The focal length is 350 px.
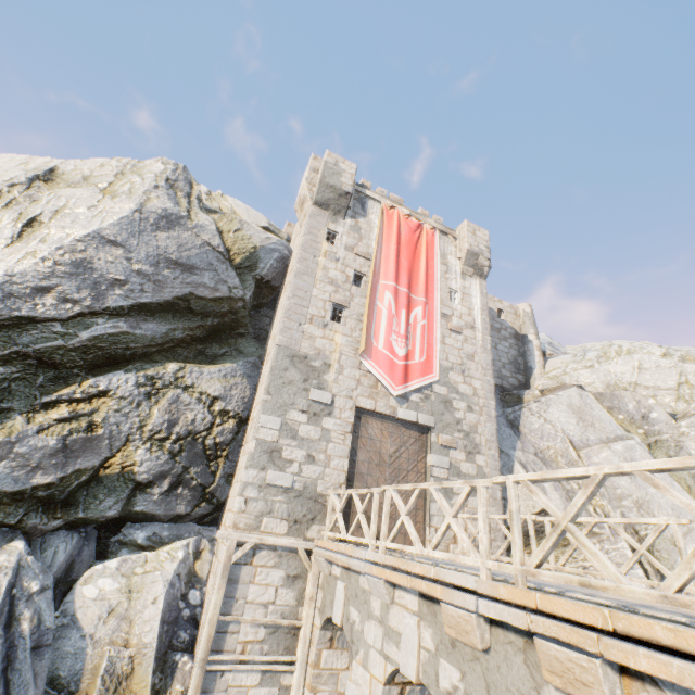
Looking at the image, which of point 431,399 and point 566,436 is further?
point 566,436

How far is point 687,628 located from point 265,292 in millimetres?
14177

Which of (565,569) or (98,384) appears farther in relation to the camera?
(98,384)

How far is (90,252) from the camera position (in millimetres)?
9555

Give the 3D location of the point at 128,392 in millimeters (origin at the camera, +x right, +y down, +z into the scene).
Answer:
(-5962, 1228, 9469)

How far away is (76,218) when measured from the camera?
1013 centimetres

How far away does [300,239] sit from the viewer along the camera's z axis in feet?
45.8

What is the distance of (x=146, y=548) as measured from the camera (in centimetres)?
915

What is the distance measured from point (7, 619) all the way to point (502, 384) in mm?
19581

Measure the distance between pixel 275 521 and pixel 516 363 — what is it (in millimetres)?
16448

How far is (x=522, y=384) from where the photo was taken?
19578 millimetres

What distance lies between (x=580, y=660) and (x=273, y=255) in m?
14.2

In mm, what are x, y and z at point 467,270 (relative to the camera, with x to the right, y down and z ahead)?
(5698, -3635, 16500)

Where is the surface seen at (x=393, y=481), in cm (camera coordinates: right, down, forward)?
(149, 432, 1120)

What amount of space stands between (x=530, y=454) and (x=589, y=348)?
1159cm

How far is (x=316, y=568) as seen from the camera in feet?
29.5

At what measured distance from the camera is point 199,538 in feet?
32.4

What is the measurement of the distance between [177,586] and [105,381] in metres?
5.48

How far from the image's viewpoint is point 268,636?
8.20m

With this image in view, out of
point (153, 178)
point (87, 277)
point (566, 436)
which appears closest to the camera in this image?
point (87, 277)

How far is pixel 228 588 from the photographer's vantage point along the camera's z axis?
27.0ft

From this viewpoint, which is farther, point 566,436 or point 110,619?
point 566,436

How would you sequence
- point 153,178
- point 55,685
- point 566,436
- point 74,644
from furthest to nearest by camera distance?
1. point 566,436
2. point 153,178
3. point 74,644
4. point 55,685
